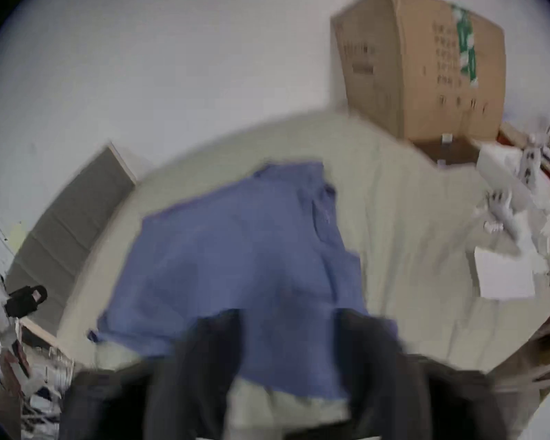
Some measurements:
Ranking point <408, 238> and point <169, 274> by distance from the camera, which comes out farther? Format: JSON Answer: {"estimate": "point <169, 274>"}
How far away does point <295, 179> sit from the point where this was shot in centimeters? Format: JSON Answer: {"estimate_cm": 47.9}
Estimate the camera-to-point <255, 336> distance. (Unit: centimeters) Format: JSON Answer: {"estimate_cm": 25.4}
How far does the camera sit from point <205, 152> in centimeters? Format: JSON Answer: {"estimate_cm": 97.3}
